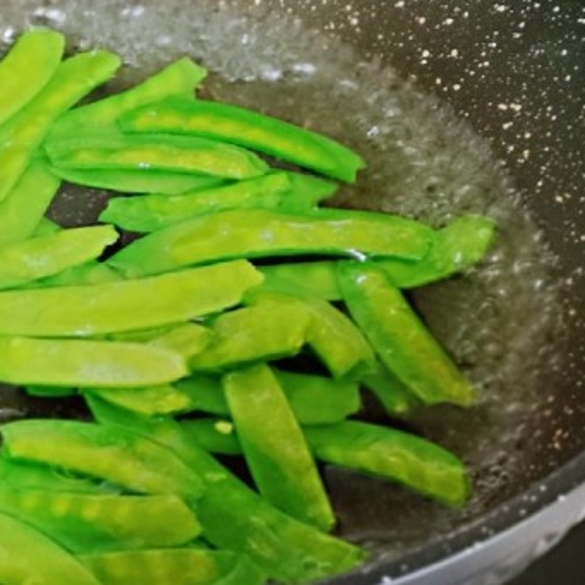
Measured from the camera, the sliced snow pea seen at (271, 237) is 45 centimeters away.
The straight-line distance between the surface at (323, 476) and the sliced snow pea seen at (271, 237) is 6 centimeters.
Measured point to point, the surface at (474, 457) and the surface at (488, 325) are 4 centimeters apart.
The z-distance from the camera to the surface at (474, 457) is 43 centimeters.
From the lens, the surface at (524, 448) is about 43 centimeters away.
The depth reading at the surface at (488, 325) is 45 centimeters.
